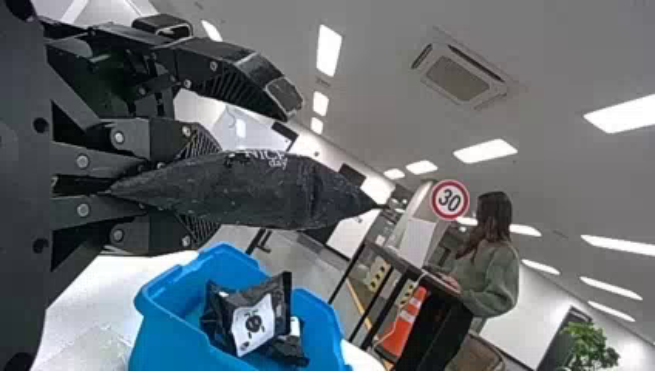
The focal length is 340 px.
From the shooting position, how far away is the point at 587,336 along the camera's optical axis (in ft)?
19.782

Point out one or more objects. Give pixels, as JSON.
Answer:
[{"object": "glossy black packet", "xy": [271, 192]}]

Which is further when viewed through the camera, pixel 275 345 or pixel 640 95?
pixel 640 95

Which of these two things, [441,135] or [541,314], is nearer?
[441,135]

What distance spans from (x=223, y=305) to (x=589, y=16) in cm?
255.6

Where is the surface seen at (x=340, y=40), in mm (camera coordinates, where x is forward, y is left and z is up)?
(3570, -90, 1530)

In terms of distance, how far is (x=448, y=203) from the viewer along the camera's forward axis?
385.1 cm

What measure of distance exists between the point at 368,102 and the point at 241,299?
14.481 ft

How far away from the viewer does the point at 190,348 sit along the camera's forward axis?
291 mm

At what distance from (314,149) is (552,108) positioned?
183.17 inches

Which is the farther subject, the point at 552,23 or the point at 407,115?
the point at 407,115

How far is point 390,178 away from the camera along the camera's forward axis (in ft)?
23.411

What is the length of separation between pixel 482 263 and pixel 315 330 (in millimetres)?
1485

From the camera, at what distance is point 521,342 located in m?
6.072

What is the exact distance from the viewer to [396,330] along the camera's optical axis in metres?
3.509

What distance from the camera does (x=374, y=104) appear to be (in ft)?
14.852

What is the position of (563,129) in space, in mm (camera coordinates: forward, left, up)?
(2992, -2078, 497)

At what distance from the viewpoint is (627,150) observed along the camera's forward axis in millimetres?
2799
